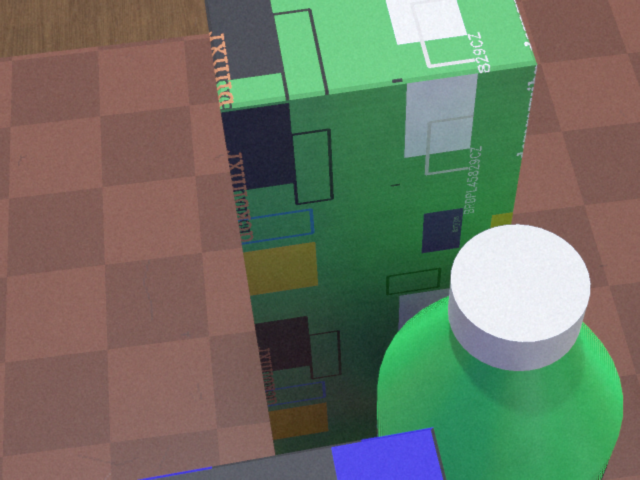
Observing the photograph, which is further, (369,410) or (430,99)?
(369,410)

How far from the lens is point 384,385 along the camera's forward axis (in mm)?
306

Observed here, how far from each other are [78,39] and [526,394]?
4.492ft

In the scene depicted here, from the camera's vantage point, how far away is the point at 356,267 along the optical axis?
0.332 metres

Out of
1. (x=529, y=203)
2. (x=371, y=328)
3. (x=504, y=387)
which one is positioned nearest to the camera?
(x=504, y=387)

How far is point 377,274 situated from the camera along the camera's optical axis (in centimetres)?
33.7

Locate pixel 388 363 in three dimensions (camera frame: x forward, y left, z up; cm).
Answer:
(30.9, -1.7, -3.1)

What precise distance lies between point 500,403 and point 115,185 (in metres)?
0.263

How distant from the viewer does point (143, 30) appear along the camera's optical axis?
156.9 cm

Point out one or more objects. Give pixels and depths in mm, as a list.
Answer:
- bottle (507, 366): 266 mm

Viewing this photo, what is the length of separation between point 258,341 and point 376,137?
9.3cm

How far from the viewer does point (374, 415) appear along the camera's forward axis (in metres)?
0.409

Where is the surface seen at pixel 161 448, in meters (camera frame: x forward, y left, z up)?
(0.434, 0.056, -0.074)

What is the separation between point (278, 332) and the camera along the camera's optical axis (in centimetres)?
35.4

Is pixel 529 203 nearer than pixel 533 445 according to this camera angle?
No

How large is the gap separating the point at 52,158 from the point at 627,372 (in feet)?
0.811

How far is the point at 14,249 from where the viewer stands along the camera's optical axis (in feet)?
1.589

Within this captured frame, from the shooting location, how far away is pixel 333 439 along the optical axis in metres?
0.420
